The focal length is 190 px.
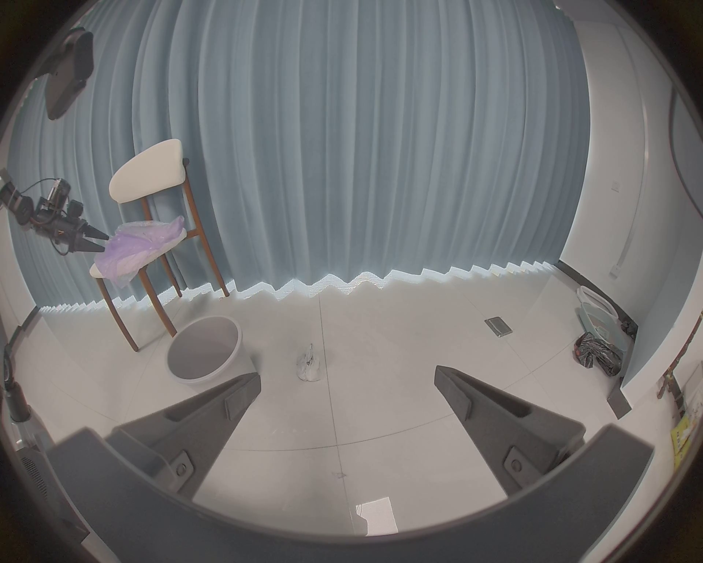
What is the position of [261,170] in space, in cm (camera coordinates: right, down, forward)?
(-36.6, -45.2, 65.5)

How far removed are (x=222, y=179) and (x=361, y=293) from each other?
2.770 feet

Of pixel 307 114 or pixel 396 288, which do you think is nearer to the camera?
pixel 307 114

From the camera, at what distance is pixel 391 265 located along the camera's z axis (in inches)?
41.40

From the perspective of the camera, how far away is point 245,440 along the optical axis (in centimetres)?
39.9

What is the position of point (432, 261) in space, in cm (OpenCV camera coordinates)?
(48.0, -12.3, 107.8)

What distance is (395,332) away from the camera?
76.7 cm

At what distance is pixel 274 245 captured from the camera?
846mm

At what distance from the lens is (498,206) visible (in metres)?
0.921

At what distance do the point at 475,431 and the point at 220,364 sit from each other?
0.740 meters

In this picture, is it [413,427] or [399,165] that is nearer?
[413,427]

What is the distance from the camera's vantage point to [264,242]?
0.803m

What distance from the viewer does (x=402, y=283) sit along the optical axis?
1.059 m

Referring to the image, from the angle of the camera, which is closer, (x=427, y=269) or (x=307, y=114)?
(x=307, y=114)

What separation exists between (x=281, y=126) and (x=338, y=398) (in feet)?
3.358

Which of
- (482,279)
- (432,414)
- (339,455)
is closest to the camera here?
(339,455)

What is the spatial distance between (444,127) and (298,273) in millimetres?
1019

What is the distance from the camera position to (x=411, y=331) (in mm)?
768

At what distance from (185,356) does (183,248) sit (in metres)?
0.678

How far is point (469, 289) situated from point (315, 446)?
3.514ft

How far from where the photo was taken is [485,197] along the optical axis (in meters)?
0.880

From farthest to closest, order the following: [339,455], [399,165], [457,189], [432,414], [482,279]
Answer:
1. [482,279]
2. [457,189]
3. [399,165]
4. [432,414]
5. [339,455]

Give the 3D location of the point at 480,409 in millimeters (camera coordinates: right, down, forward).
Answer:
(52, 51, 59)
